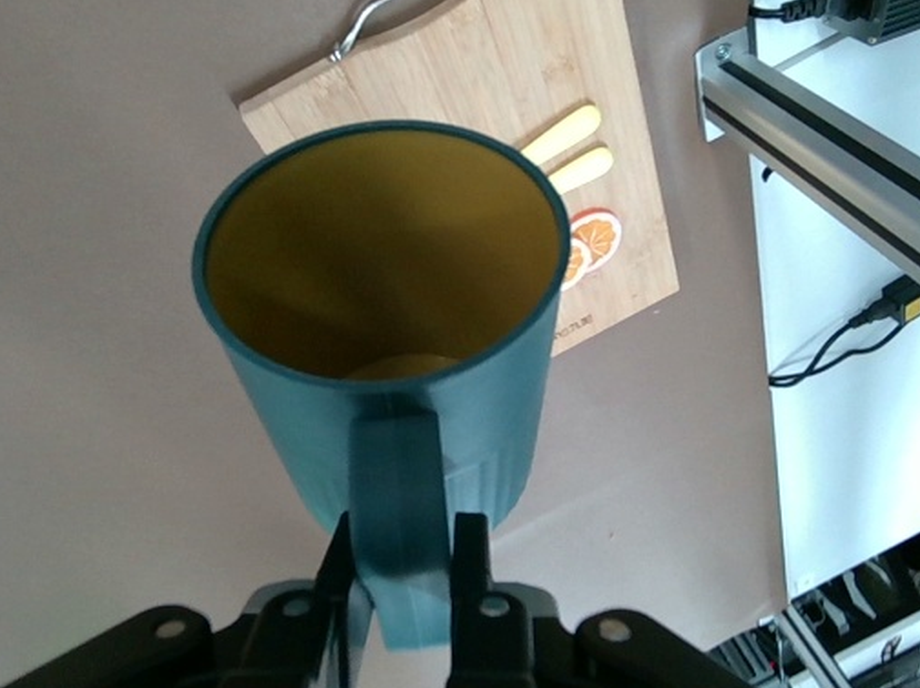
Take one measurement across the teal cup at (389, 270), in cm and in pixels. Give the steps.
Actual span ≈ 10.8 cm
Edge pixels: (319, 135), (512, 506)
Apparent span = √((512 − 319)² + (506 − 135)²) = 418 px
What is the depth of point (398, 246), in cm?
19.9
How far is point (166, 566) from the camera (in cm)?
67.4
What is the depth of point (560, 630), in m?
0.119
